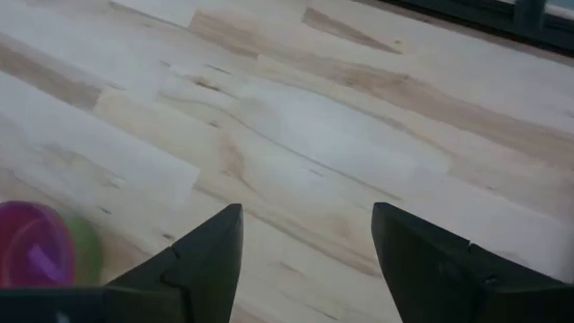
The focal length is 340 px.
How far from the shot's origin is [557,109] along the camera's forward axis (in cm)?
29.7

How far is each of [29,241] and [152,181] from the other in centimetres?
13.1

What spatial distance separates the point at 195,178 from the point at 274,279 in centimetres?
12.2

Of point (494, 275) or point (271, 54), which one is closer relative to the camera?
point (494, 275)

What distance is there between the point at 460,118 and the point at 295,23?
0.19m

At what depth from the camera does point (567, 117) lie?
29.4 centimetres

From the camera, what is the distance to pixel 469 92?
31.0 cm

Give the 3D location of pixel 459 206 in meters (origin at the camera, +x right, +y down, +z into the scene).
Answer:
(0.148, 0.039, 0.293)

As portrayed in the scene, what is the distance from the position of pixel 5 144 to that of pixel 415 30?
1.521ft

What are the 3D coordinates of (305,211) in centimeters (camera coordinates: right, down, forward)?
(1.6, 4.6, 31.0)

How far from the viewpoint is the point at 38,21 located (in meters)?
0.40

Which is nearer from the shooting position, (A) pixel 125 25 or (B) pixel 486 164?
(B) pixel 486 164

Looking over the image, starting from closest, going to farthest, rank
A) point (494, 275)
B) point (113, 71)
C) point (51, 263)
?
point (494, 275) < point (51, 263) < point (113, 71)

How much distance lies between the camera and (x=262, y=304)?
0.30 metres

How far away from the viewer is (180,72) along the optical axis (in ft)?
1.17

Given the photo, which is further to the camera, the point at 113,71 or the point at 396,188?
the point at 113,71

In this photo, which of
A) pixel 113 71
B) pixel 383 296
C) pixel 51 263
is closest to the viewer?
pixel 383 296

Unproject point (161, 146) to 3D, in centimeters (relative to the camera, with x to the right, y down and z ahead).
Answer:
(-13.1, -1.6, 34.3)

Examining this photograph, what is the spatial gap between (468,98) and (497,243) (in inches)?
5.06

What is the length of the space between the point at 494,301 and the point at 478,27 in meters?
0.34

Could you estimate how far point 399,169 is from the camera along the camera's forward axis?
305mm

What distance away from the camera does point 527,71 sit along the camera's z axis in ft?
1.00

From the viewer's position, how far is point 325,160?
1.037ft
